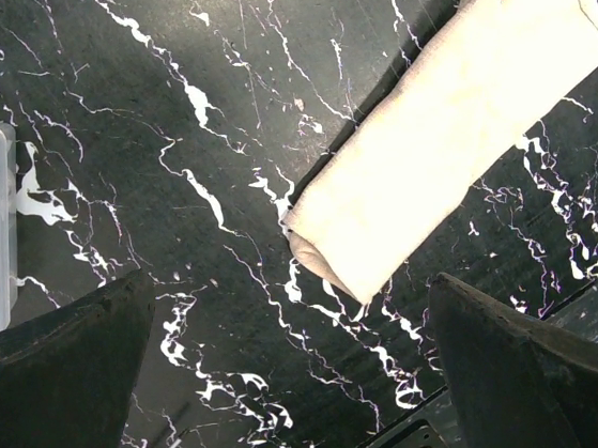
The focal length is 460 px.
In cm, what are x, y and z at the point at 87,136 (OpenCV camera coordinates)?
(-13.8, -5.7, 29.9)

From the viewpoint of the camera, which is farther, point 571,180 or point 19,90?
point 571,180

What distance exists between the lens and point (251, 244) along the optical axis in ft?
1.153

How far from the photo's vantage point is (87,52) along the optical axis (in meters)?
0.282

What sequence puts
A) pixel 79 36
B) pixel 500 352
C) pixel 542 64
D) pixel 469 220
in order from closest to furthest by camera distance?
1. pixel 500 352
2. pixel 79 36
3. pixel 542 64
4. pixel 469 220

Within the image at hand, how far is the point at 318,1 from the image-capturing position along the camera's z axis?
0.301 metres

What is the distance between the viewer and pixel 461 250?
397 mm

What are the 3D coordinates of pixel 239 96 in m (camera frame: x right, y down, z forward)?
(-0.040, -0.086, 0.312)

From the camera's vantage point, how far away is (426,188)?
0.335m

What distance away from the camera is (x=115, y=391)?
11.6 cm

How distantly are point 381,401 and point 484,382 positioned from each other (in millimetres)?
360

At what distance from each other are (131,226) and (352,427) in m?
0.281

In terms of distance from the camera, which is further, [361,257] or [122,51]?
[361,257]

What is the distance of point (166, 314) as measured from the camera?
1.169 ft

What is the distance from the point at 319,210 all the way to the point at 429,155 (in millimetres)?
87

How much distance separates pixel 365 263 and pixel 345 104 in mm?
116

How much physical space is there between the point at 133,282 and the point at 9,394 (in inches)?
2.33

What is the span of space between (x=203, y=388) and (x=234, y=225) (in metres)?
0.148

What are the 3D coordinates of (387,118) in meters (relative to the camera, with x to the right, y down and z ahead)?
(0.061, -0.072, 0.316)

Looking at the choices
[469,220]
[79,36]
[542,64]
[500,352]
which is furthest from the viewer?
[469,220]

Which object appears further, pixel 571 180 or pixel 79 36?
pixel 571 180

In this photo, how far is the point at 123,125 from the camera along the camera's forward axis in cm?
30.2

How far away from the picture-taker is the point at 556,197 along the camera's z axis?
40.0cm
